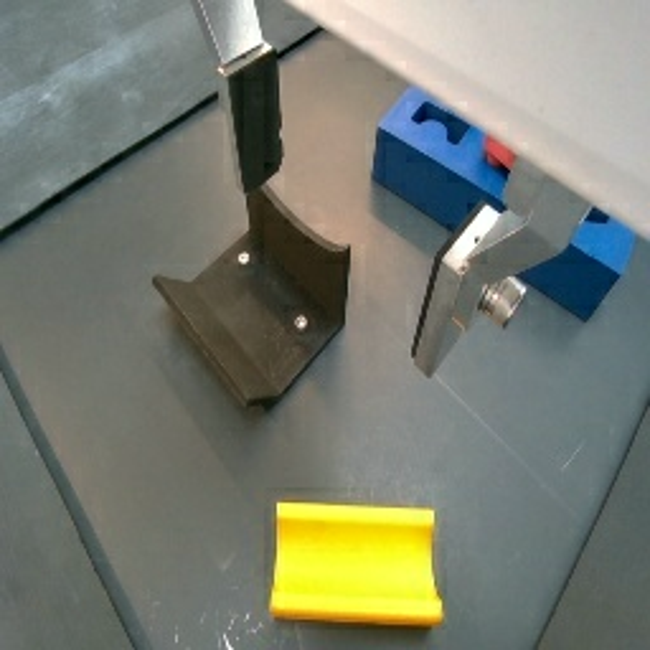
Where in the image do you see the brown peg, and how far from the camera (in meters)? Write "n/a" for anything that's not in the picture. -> n/a
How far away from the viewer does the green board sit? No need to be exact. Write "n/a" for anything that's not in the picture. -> n/a
